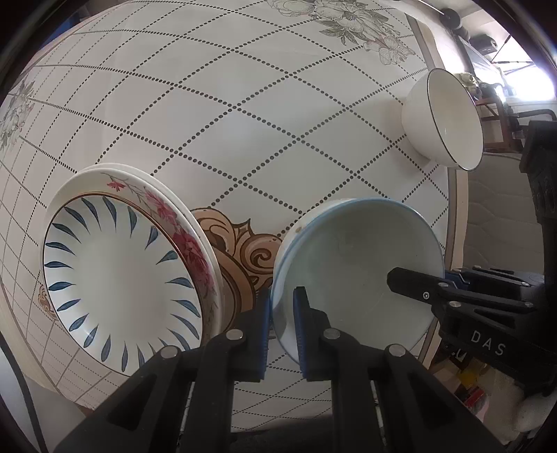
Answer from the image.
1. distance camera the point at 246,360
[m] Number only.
0.068
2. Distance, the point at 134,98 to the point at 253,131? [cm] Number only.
12.7
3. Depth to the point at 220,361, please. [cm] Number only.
6.2
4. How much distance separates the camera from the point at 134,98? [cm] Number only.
13.4
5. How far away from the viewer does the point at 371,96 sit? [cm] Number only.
17.3
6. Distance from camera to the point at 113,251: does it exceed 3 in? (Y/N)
Y.
